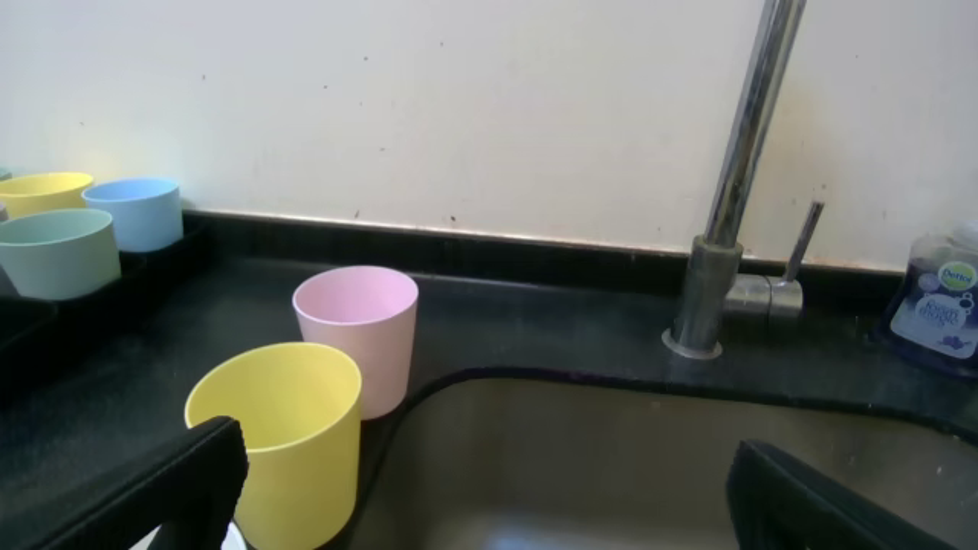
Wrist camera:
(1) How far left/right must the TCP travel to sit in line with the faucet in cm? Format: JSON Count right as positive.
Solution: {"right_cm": 17.4}
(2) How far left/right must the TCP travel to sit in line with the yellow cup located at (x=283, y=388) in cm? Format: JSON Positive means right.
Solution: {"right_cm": -10.9}
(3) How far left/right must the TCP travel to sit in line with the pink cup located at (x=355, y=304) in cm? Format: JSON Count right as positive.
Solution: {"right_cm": -9.2}
